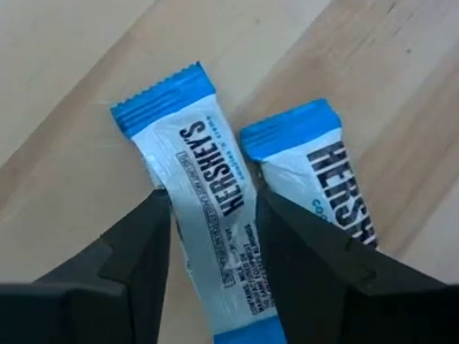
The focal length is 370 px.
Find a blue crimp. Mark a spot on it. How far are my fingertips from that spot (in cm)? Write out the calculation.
Where the fingertips would meet: at (214, 205), depth ≈ 11.0 cm
Blue crimp: at (290, 129), depth ≈ 12.0 cm
Ahead = object depth − fingertip depth = 12.0 − 11.0 = 1.0 cm
Right of the fingertips ≈ 2.5 cm
Down from the fingertips ≈ -2.3 cm
Straight-line distance = √(ahead² + right² + down²) = √(1.0² + 2.5² + (-2.3)²) = 3.5 cm
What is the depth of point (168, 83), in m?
0.121
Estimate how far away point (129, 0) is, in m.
0.125
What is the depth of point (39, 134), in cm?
12.3
